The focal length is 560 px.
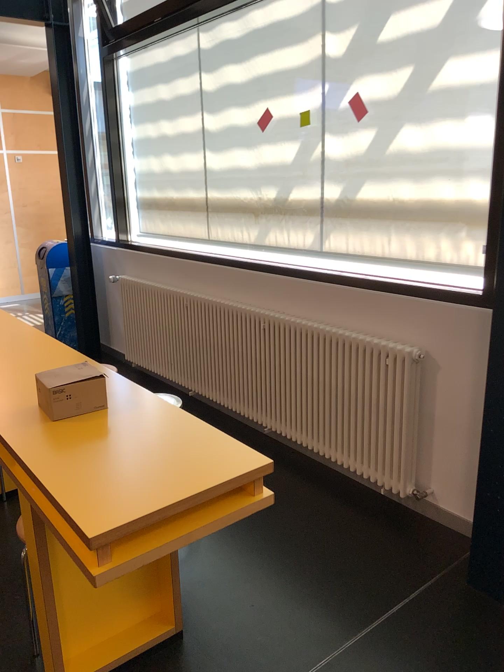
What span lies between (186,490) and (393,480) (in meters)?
1.72

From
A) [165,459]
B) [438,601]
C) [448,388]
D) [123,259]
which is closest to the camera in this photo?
[165,459]

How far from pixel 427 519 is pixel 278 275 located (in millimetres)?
1547

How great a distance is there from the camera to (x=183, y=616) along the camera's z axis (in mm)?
2131

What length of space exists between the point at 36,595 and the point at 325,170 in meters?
2.44

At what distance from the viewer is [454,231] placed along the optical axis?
8.74 ft

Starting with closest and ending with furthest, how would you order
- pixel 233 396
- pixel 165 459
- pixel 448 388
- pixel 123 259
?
pixel 165 459 < pixel 448 388 < pixel 233 396 < pixel 123 259

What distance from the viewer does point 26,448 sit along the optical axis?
5.10 feet

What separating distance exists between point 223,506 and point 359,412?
1575mm

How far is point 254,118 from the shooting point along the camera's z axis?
337cm

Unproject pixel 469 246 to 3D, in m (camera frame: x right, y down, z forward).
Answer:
(1.02, -0.38, 2.61)

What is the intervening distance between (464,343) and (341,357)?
0.66 m

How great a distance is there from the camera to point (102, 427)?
1.65 meters

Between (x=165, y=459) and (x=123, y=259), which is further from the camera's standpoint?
(x=123, y=259)

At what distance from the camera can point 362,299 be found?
282 centimetres

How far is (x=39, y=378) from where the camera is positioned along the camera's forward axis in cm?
178

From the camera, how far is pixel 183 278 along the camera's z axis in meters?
4.12

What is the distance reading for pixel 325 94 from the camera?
293 centimetres

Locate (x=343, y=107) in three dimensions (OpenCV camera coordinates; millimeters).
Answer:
(476, -1132, 2867)

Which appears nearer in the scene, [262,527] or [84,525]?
[84,525]

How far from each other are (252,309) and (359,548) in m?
1.52

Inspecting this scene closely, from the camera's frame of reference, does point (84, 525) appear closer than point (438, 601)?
Yes

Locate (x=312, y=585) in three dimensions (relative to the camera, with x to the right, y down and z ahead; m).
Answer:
(0.25, 1.04, 2.27)
